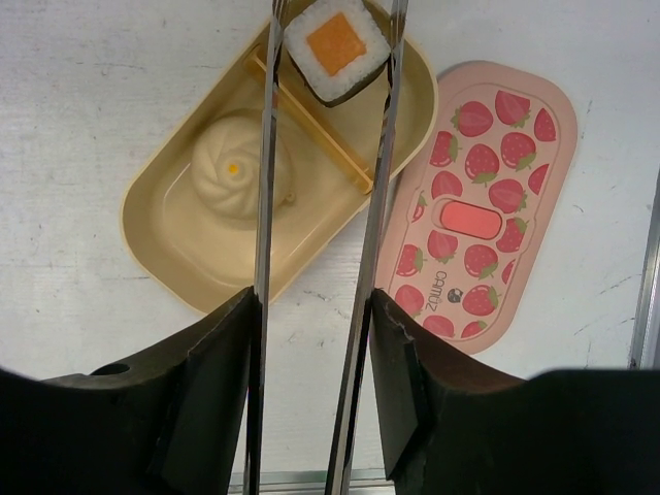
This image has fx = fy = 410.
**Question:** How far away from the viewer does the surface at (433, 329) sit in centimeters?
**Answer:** about 27.6 centimeters

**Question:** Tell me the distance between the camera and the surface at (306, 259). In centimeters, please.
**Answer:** about 23.6 centimeters

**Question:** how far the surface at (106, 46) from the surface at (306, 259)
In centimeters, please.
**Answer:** about 17.5 centimeters

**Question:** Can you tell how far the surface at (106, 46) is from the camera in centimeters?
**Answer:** about 23.9 centimeters

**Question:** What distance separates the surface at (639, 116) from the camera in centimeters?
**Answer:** about 26.0 centimeters

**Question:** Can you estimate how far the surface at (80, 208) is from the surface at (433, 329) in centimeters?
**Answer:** about 24.6 centimeters

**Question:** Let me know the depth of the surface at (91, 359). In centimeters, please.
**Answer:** about 28.1 centimeters

